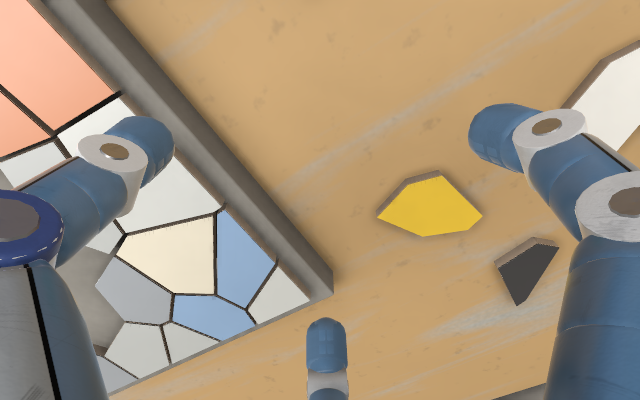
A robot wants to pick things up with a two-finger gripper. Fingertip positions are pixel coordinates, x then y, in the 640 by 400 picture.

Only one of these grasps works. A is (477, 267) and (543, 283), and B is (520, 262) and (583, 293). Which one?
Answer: A

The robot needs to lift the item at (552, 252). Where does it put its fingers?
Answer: [[480, 264], [548, 273]]

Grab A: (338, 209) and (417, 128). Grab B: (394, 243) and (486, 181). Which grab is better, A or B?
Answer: B

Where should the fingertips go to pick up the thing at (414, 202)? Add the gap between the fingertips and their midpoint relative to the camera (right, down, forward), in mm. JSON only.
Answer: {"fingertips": [[403, 232], [456, 168]], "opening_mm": 70, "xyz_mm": [88, 2, 297]}

